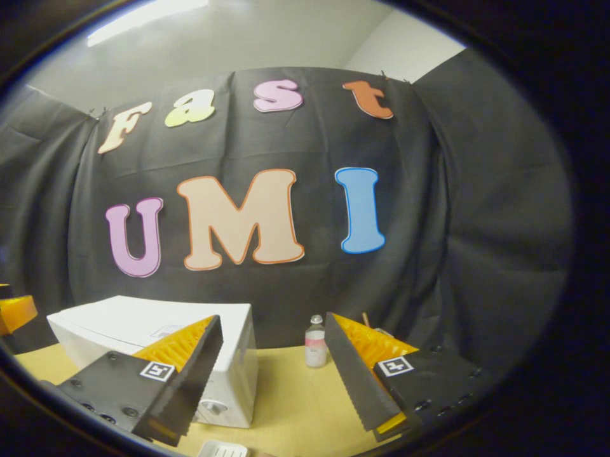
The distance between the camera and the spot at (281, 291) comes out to 56.7 centimeters.
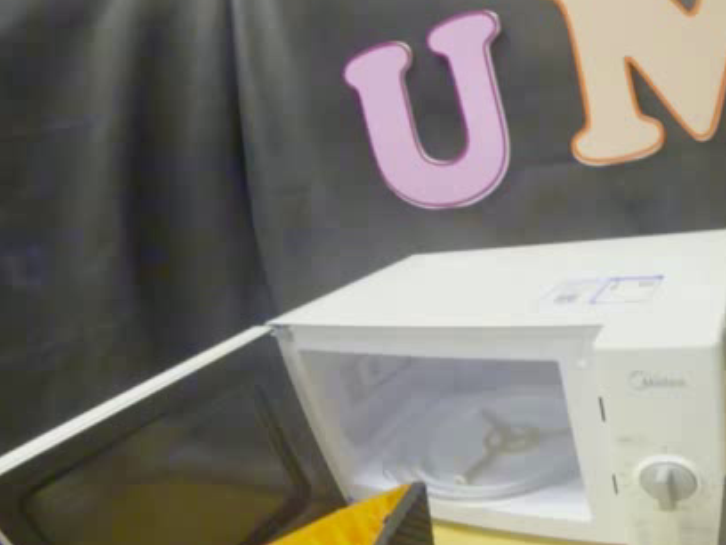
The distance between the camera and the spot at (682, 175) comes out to 59.0 centimeters.
